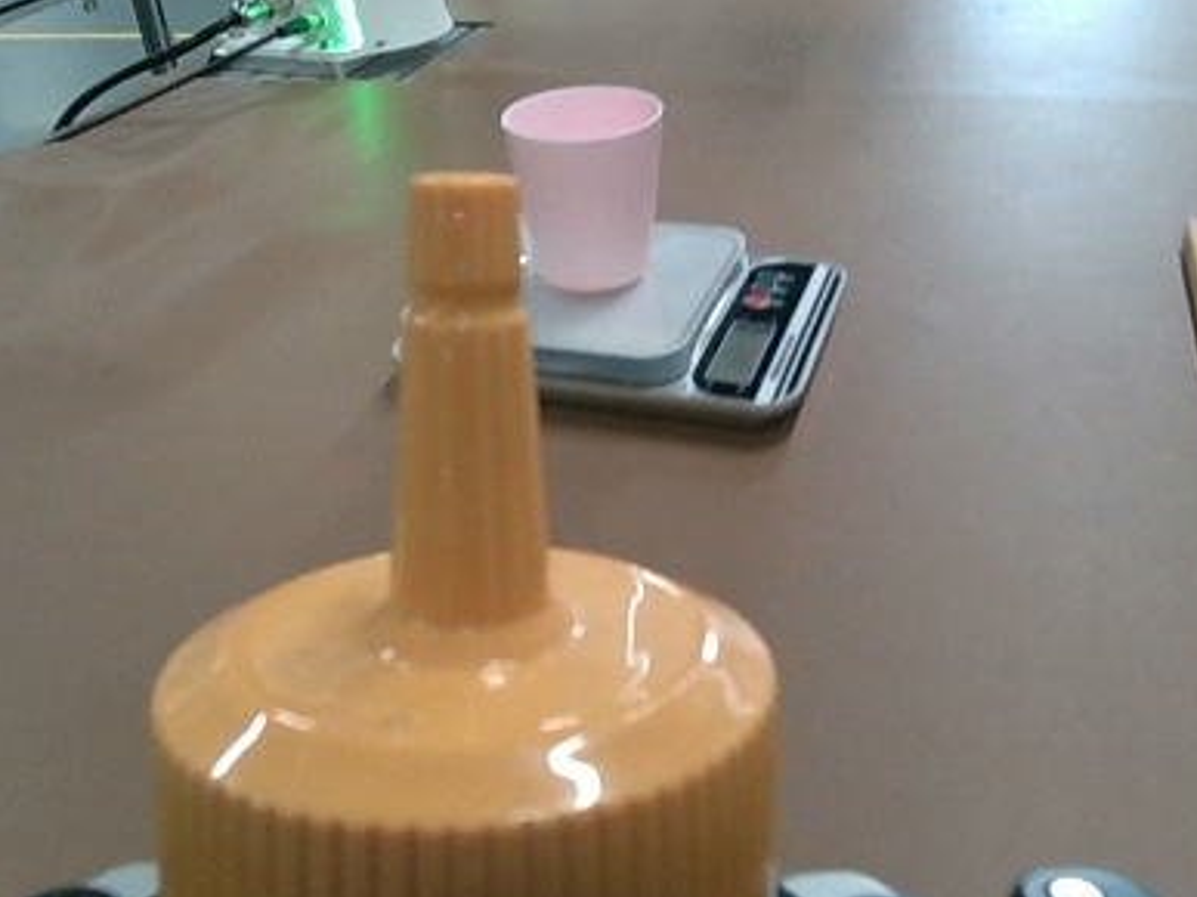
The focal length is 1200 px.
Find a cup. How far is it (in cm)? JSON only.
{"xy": [583, 146], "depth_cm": 53.4}
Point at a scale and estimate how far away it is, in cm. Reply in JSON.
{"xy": [716, 338], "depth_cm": 57.5}
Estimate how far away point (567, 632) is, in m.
0.098
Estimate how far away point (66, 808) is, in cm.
38.3
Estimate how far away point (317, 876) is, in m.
0.080
